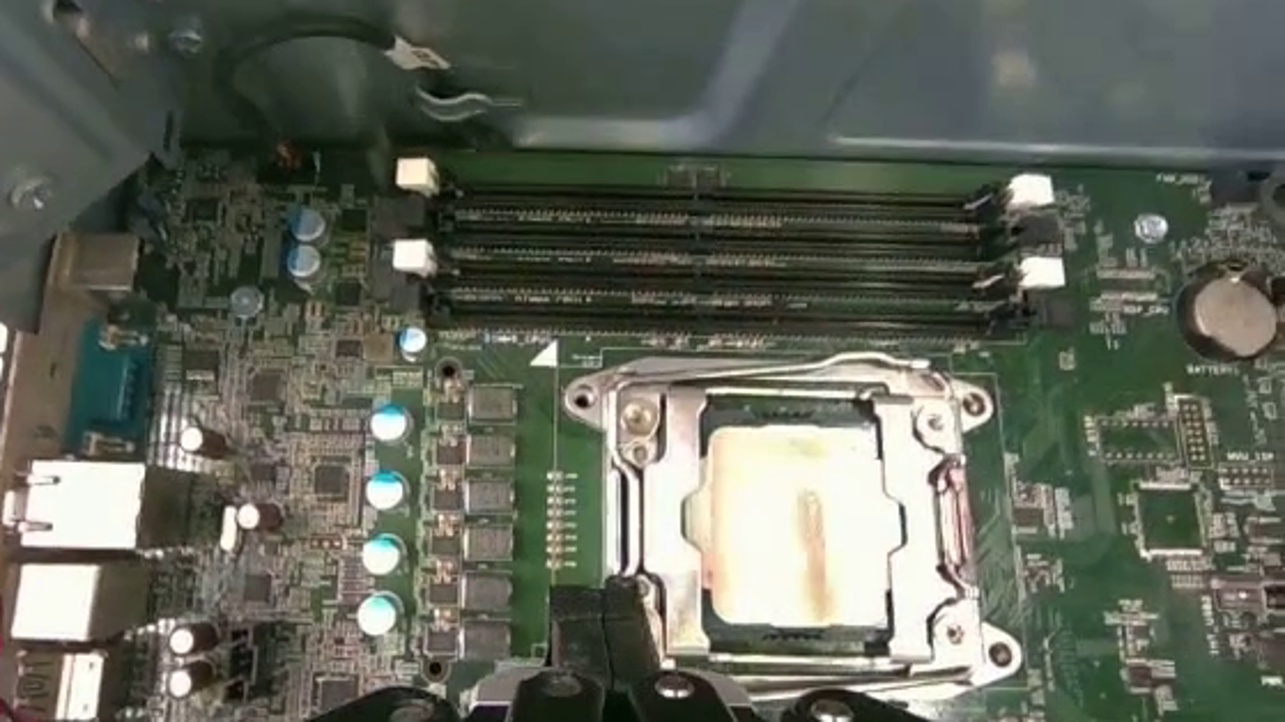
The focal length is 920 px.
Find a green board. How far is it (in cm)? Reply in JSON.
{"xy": [506, 467], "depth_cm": 20.8}
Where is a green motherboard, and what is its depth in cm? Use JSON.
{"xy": [1171, 490], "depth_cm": 21.5}
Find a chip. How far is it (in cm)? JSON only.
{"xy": [801, 516], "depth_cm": 20.3}
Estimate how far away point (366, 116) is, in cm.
21.7
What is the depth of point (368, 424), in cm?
21.3
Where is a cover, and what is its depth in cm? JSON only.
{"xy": [653, 500], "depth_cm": 20.5}
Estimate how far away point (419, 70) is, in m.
0.199
